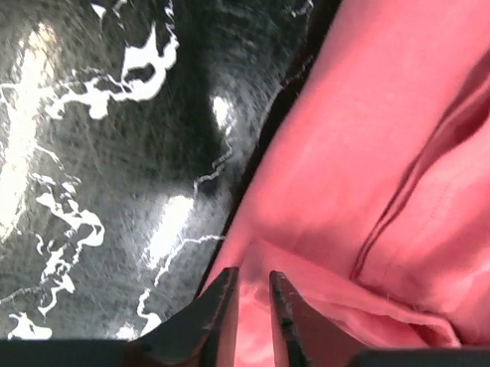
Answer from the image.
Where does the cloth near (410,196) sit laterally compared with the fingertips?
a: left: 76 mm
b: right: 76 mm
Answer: b
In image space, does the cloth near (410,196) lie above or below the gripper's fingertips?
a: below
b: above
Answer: b
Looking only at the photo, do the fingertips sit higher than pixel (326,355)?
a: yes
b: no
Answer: a
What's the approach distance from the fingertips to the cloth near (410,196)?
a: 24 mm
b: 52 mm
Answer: b
